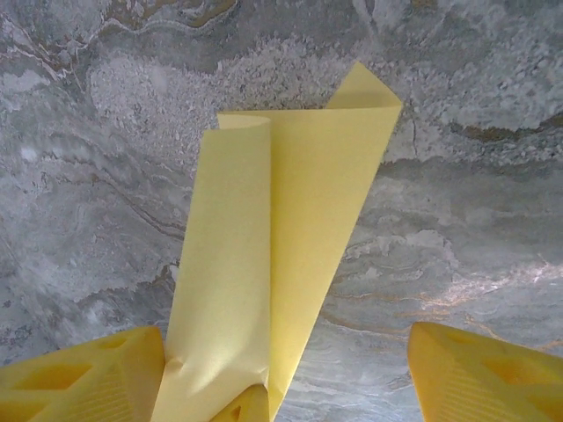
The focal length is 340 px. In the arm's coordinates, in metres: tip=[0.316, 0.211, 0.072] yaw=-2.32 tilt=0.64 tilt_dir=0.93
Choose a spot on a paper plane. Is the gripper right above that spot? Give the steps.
Paper plane: pixel (299, 220)
Spot straight below the gripper: (370, 245)
Error right in the image ≈ -0.024 m
Error up in the image ≈ 0.011 m
Image right, in the arm's axes = (cos(yaw), sin(yaw)) = (cos(-2.32), sin(-2.32)) = (-0.681, -0.732)
Image up, in the arm's axes = (-sin(yaw), cos(yaw)) = (0.732, -0.681)
Move = error right · image right + error up · image up = -0.024 · (-0.681, -0.732) + 0.011 · (0.732, -0.681) = (0.024, 0.010) m
Target = tip + move = (0.316, 0.211) + (0.024, 0.010) = (0.340, 0.221) m
Distance to move = √(0.024² + 0.010²) = 0.026 m
Lined up (within 0.02 m)? 0.026 ≥ 0.02, so no
